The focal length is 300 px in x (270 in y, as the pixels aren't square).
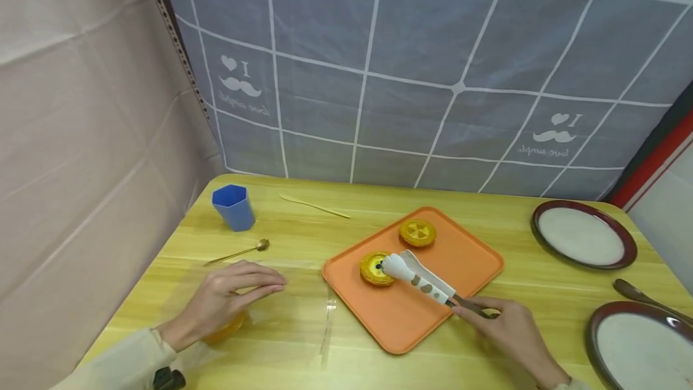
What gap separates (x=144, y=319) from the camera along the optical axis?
486 mm

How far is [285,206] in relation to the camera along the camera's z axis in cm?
67.9

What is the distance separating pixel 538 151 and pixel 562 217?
0.568 ft

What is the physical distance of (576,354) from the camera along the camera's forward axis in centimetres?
44.2

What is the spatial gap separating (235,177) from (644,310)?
86.8 cm

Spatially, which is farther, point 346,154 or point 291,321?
point 346,154

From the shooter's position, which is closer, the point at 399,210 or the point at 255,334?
the point at 255,334

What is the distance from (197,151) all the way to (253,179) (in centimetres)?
19.6

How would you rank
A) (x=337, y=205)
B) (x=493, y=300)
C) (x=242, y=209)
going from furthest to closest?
(x=337, y=205)
(x=242, y=209)
(x=493, y=300)

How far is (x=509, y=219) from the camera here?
0.624m

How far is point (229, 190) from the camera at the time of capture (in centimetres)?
59.1

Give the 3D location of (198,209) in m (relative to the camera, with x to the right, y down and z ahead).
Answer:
(-0.315, 0.036, 0.666)

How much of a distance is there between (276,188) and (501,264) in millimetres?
520

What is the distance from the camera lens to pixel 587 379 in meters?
0.407

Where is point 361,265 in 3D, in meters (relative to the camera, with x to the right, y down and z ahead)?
(0.028, 0.140, 0.524)

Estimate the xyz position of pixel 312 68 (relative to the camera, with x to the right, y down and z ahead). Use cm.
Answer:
(-5.6, -23.3, 51.0)

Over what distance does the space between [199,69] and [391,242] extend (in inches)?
21.41

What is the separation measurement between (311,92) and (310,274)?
364mm

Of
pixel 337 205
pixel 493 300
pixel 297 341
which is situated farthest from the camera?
pixel 337 205

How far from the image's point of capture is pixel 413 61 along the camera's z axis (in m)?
0.465

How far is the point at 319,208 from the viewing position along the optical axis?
673 mm

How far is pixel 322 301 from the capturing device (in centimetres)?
50.6

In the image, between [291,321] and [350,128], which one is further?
[350,128]
